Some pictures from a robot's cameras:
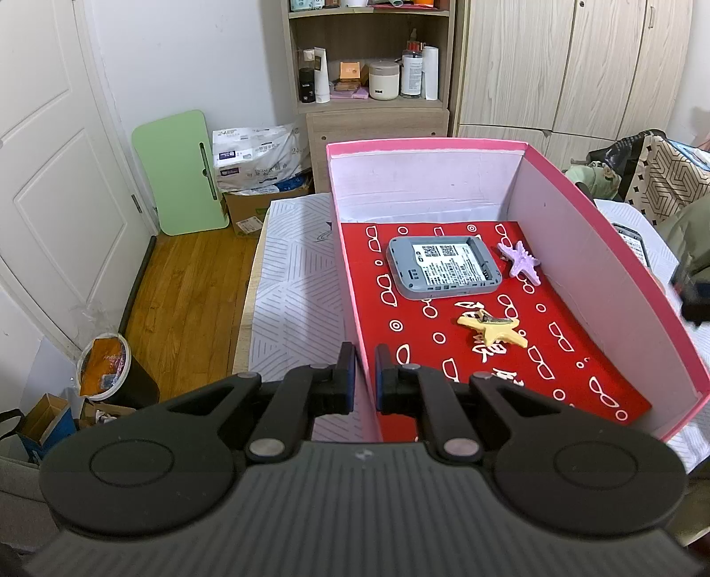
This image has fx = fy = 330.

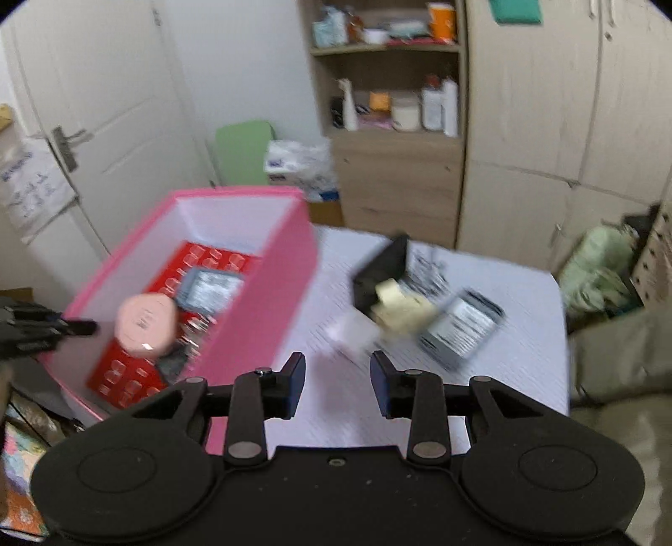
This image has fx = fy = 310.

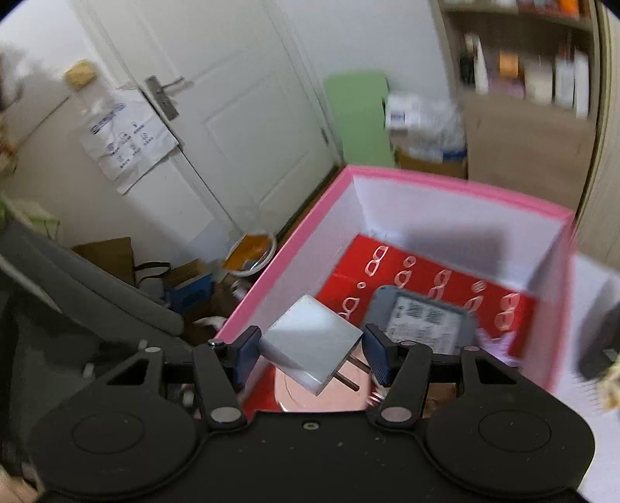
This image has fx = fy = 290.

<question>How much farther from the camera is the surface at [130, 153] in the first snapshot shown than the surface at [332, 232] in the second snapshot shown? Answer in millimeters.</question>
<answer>757</answer>
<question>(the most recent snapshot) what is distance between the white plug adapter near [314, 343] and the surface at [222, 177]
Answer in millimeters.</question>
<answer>1235</answer>
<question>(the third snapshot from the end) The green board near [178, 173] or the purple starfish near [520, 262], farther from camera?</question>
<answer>green board</answer>
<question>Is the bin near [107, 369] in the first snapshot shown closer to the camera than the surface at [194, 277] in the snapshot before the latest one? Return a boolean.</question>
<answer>False</answer>
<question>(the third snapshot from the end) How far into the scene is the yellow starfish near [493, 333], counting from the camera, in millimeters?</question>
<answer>233</answer>
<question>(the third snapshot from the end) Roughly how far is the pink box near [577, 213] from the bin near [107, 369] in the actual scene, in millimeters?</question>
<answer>1111</answer>
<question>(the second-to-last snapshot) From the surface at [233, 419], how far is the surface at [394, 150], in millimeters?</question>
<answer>1088</answer>
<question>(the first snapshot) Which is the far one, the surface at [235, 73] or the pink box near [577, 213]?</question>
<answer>surface at [235, 73]</answer>
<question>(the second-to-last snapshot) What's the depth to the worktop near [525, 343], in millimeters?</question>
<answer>291</answer>
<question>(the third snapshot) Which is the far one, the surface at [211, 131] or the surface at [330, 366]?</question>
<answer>surface at [211, 131]</answer>
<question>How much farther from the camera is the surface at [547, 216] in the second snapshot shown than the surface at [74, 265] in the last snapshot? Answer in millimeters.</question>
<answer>337</answer>
